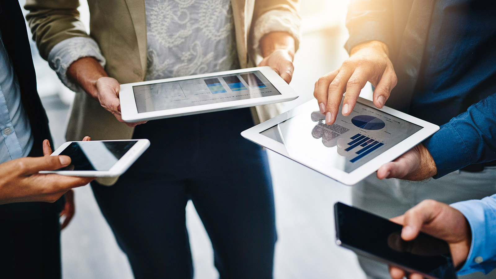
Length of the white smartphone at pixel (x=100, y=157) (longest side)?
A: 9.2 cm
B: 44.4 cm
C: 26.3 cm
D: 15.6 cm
D
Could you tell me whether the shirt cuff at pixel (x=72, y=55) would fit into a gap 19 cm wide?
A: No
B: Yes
B
